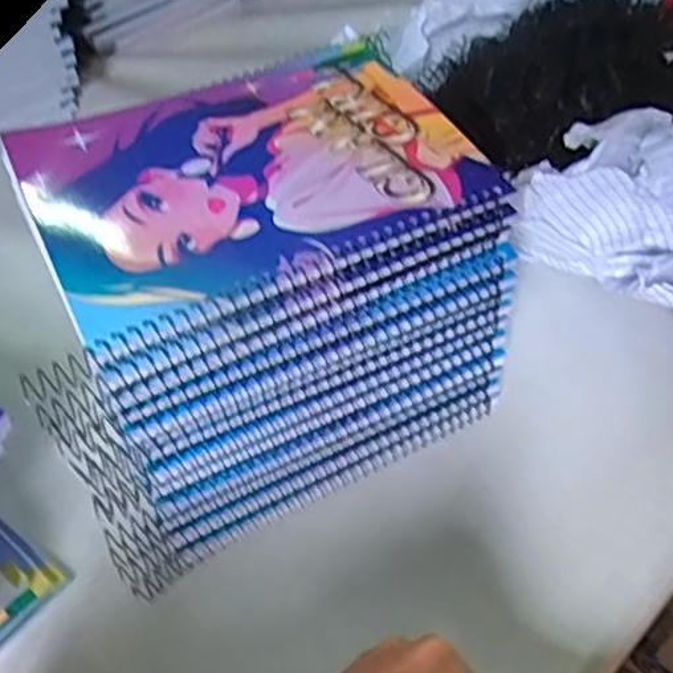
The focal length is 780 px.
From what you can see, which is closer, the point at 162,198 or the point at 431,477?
the point at 162,198

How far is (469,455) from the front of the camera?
0.434m

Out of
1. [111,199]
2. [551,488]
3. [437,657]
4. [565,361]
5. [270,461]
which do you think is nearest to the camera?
[437,657]

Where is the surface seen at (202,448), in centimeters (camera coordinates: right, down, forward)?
(-6.1, 5.1, 35.5)

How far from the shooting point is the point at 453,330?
1.276 ft

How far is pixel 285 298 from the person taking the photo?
32.1 centimetres

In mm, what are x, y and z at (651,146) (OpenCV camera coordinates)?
(176, -106, 434)

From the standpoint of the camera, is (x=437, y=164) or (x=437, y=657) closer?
(x=437, y=657)

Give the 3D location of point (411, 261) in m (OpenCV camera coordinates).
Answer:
(0.033, -0.033, 0.343)

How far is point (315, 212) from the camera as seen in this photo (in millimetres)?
340

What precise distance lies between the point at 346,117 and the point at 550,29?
0.800 ft

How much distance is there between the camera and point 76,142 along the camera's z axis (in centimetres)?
37.0

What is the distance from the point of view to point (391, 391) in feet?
1.299

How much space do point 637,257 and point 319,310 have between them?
0.232 meters

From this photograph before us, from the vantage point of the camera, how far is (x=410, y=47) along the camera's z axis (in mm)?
585

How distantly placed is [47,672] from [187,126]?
0.861 ft

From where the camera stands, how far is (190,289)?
0.310 metres

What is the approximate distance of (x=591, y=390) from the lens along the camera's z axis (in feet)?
1.480

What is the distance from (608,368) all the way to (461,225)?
0.164m

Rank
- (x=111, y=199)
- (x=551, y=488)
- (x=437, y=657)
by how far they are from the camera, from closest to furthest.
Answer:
1. (x=437, y=657)
2. (x=111, y=199)
3. (x=551, y=488)

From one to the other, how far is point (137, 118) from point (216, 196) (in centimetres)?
7.6

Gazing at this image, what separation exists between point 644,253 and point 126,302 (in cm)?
31.1

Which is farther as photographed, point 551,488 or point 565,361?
point 565,361
